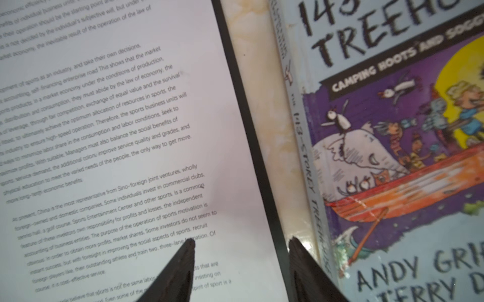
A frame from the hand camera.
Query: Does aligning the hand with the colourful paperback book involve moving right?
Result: yes
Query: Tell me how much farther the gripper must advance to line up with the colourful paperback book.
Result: 0.034 meters more.
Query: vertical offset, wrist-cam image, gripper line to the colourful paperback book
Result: Offset is 0.086 meters up.
